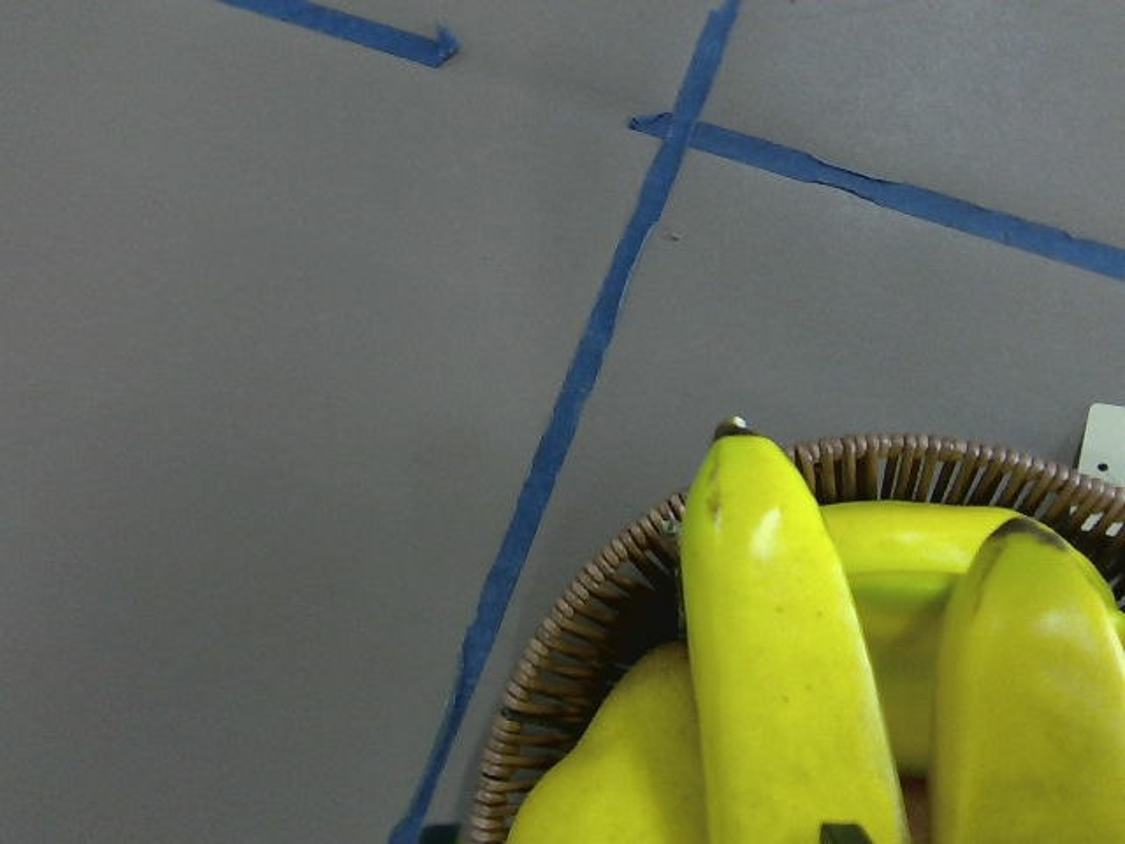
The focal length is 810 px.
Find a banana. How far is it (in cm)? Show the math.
Position in the image: (795, 748)
Edge pixels: (690, 651), (860, 634)
Size in the image = √((860 − 690)² + (651 − 634)²) = 171 px
Real size ≈ 3.5 cm
Distance from the camera = focal length × real size ÷ size in the image = 810 × 3.5 ÷ 171 = 16.6 cm
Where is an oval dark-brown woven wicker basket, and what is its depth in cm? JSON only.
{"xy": [619, 607], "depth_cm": 23.6}
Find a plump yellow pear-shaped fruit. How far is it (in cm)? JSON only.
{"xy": [626, 786], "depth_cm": 19.4}
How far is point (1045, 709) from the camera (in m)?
0.152
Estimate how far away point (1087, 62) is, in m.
0.275
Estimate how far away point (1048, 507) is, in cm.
21.9
